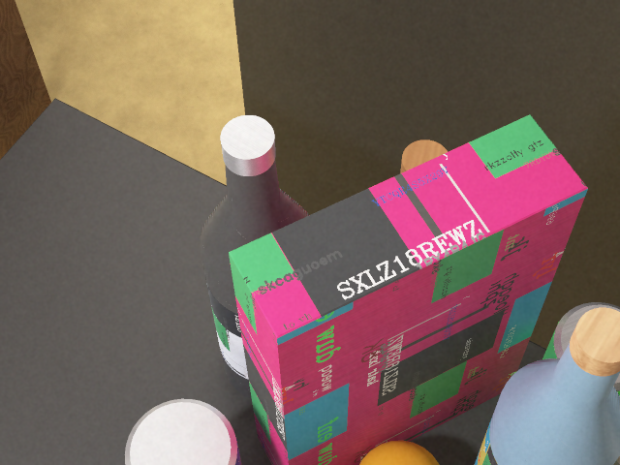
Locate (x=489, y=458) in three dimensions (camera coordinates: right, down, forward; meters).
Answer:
(0.112, 0.141, 0.670)

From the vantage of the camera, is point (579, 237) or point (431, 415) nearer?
point (431, 415)

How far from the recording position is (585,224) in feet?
4.005

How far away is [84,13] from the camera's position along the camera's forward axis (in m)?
2.007

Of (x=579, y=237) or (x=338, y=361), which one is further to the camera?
(x=579, y=237)

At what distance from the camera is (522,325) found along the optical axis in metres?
0.727

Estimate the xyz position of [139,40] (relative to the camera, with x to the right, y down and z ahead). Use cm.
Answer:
(-31.3, -35.2, 197.3)

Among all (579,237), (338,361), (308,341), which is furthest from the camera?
(579,237)

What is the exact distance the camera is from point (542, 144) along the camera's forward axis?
1.986 feet

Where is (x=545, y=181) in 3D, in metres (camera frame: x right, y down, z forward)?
(0.130, -0.028, 0.593)

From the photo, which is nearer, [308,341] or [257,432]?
[308,341]

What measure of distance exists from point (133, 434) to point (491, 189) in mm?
293

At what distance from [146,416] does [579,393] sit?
296mm

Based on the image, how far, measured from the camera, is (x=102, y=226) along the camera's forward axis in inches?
36.21

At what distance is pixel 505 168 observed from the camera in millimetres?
598

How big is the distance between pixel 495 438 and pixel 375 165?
750 millimetres

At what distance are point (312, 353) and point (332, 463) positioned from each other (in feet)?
0.680

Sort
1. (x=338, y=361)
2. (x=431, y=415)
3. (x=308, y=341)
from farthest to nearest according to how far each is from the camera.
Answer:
1. (x=431, y=415)
2. (x=338, y=361)
3. (x=308, y=341)

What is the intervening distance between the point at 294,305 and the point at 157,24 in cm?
152.0

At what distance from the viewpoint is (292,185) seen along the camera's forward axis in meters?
1.527

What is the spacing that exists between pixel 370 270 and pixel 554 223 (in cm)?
11.7

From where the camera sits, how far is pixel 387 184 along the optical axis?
59.3 centimetres

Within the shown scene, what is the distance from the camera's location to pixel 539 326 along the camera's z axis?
1.461 m
